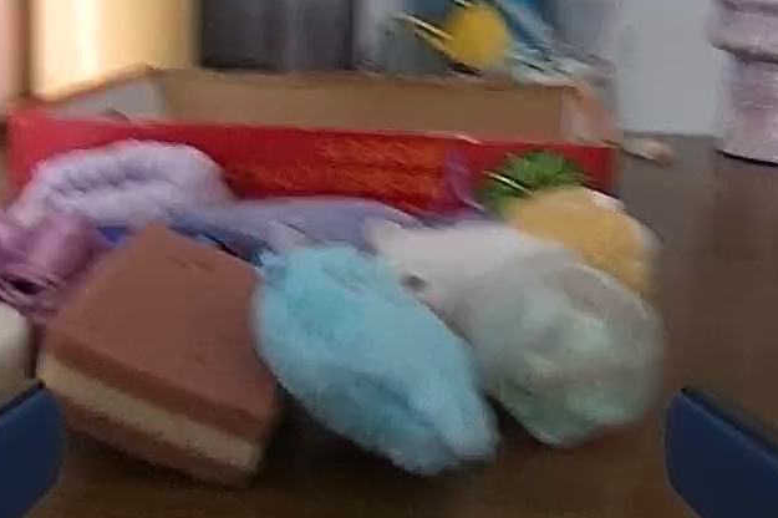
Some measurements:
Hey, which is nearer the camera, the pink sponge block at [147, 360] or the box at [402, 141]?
The pink sponge block.
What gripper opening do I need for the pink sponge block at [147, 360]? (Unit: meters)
About 0.072 meters.
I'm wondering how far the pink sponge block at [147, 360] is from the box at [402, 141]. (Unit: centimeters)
About 23.0 centimeters.
